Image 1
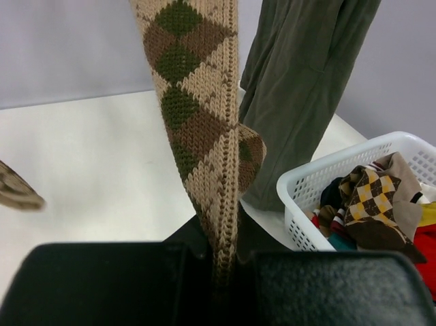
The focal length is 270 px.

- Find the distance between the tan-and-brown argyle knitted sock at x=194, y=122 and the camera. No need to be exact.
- approximately 8 centimeters
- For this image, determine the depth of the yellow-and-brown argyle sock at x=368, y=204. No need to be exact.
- approximately 38 centimeters
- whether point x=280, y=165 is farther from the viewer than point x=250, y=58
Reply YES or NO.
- NO
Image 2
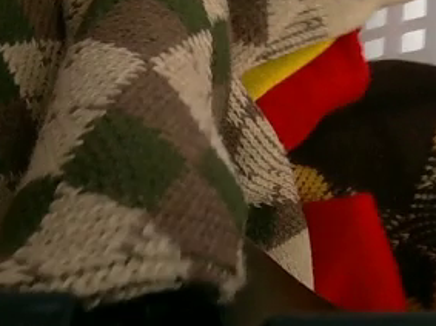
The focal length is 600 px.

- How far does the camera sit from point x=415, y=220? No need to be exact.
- approximately 14 centimeters
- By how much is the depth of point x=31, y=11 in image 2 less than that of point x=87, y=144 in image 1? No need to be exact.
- 41 centimeters
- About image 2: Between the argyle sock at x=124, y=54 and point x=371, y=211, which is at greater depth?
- point x=371, y=211
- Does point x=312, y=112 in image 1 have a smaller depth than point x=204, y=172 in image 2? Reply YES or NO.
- NO
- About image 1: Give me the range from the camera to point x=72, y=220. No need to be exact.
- approximately 39 centimeters
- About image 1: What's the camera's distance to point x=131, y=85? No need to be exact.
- approximately 66 centimeters
